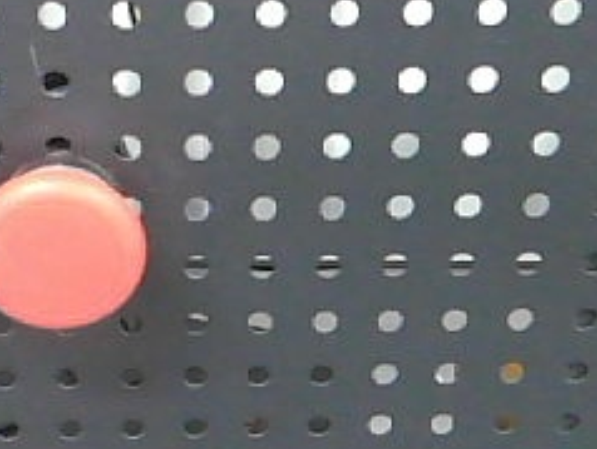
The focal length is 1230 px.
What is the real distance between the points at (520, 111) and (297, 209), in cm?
5.5
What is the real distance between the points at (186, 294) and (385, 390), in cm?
5.7
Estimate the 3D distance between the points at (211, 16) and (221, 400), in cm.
10.0
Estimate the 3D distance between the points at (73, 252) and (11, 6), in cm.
5.4
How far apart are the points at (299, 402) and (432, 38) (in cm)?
9.8
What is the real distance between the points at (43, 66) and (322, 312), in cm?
9.0
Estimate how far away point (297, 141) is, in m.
0.279
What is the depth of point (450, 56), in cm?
27.0
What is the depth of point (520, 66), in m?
0.272
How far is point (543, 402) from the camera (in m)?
0.314
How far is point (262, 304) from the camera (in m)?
0.298
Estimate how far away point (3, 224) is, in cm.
26.2
